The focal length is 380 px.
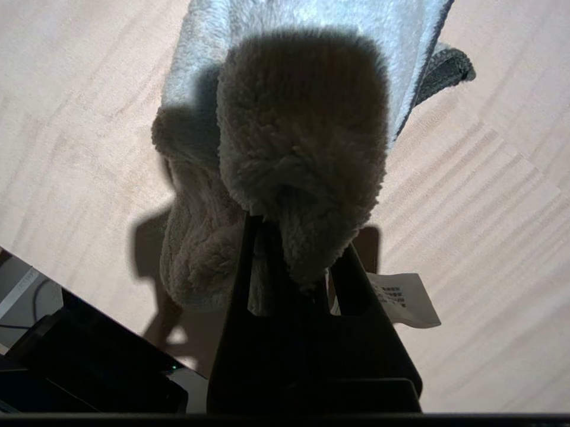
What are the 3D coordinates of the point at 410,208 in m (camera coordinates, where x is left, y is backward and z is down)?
(-0.067, -0.210, -0.003)

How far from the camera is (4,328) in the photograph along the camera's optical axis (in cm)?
75.8

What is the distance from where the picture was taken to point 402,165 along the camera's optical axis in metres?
0.204

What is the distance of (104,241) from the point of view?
203mm

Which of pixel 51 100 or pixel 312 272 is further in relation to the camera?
pixel 51 100

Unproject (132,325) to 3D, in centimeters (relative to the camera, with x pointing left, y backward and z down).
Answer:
(8.8, -21.5, 6.5)

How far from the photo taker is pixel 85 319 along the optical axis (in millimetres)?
383

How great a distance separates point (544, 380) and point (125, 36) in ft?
1.007

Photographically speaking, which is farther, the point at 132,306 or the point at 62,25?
the point at 132,306

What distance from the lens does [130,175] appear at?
19.7 cm

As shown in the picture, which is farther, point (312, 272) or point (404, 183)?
point (404, 183)

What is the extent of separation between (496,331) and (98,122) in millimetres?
252

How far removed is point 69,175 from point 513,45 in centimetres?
23.6

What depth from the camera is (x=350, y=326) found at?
0.082 meters

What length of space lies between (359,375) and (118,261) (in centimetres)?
17.2

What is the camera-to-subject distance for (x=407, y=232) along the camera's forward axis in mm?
212

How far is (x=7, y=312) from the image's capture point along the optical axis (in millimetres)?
747
